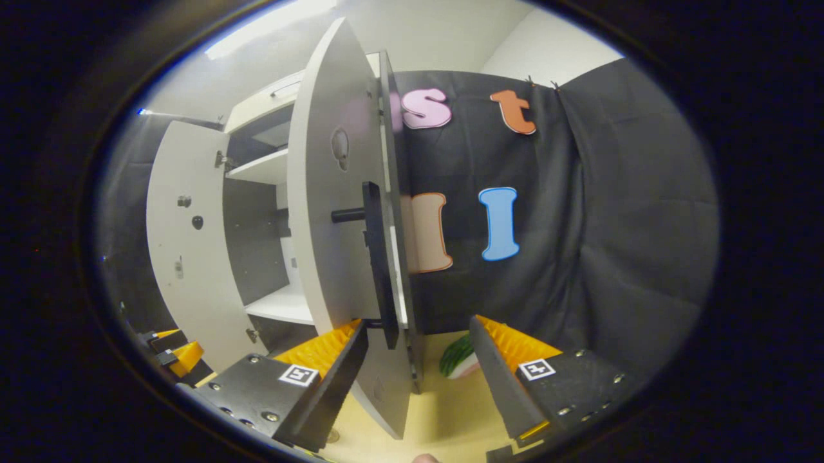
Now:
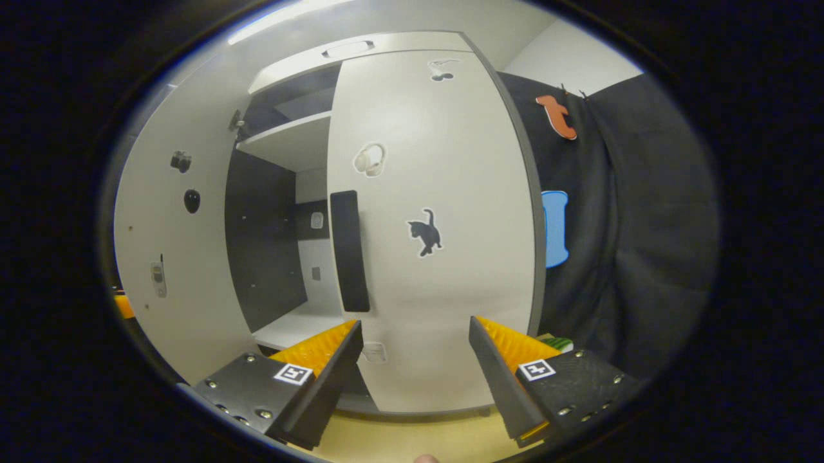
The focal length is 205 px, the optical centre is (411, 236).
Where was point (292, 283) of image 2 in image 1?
[276, 270]
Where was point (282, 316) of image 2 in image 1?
[268, 294]
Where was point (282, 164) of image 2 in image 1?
[263, 181]
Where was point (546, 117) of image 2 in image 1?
[500, 113]
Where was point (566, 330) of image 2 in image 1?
[524, 322]
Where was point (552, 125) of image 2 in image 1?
[505, 121]
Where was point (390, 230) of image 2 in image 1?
[301, 236]
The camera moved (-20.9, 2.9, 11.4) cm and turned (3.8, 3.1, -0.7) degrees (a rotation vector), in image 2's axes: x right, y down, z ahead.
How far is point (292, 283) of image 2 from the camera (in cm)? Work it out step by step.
In image 1: (276, 270)
Lens distortion: too large to triangulate
Depth ≈ 45.9 cm
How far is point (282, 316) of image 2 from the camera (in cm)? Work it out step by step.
In image 1: (268, 294)
Lens distortion: too large to triangulate
Depth ≈ 38.1 cm
